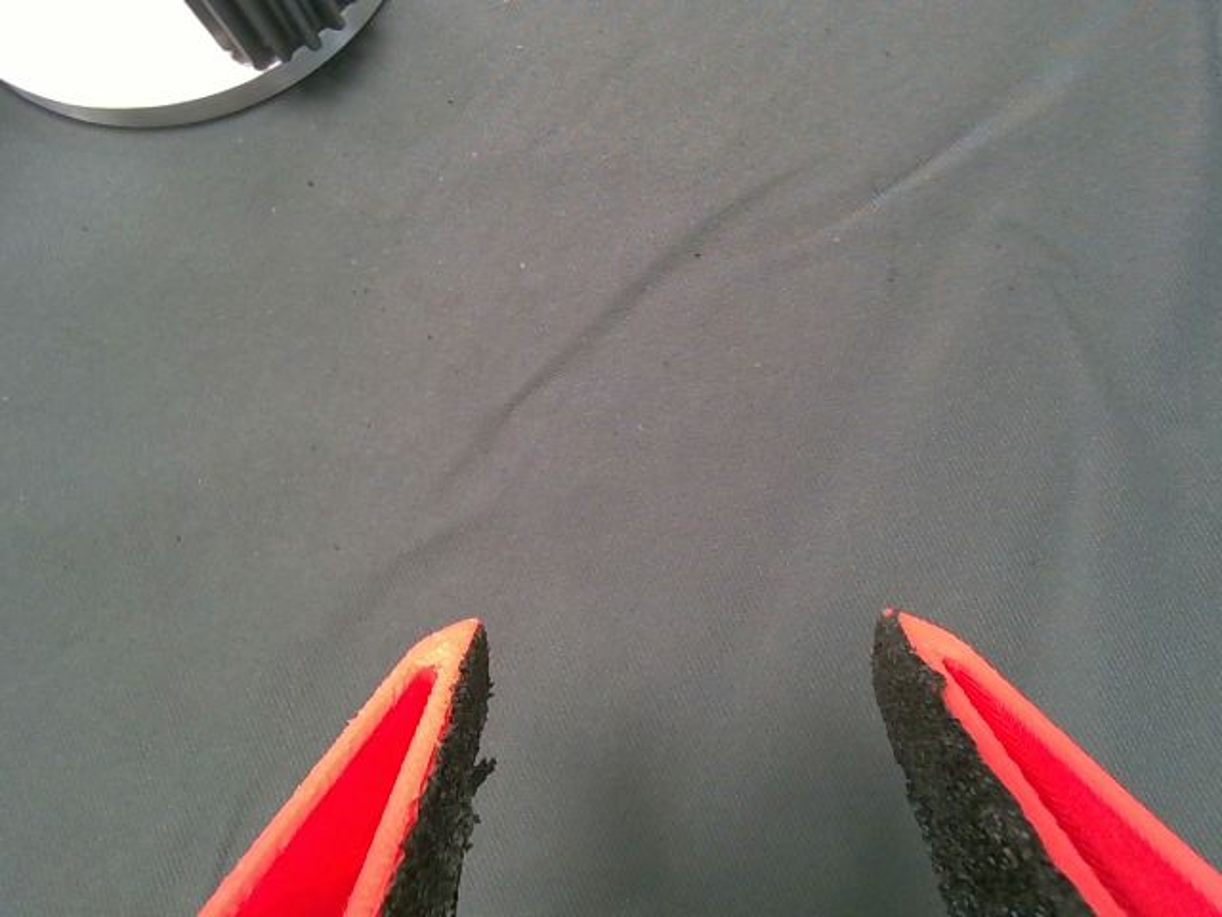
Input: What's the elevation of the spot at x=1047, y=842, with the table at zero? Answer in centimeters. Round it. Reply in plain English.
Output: It's 10 centimeters up.
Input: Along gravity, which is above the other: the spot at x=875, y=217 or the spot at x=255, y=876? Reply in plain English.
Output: It's the spot at x=255, y=876.
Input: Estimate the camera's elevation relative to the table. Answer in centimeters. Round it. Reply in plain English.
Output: The camera is at 16 centimeters.
